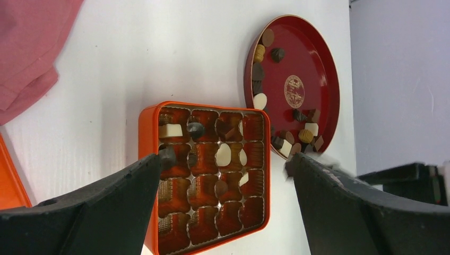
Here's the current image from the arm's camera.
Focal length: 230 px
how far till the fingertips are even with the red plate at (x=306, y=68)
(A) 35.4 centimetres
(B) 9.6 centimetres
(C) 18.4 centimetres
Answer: A
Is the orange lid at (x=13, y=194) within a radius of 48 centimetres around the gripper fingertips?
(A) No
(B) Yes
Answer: B
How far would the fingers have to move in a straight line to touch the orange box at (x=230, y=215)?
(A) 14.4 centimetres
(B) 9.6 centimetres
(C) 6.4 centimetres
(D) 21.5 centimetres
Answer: D
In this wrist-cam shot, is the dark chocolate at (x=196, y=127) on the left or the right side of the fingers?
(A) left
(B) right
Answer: A
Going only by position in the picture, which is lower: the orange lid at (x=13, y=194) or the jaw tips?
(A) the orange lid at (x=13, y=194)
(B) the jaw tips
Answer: A
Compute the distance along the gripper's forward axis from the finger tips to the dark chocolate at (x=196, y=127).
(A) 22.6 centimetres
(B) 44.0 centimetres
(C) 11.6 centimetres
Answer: C
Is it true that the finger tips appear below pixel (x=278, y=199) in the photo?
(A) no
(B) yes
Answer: A
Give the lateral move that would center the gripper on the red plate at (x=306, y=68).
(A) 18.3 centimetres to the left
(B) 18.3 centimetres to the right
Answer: B
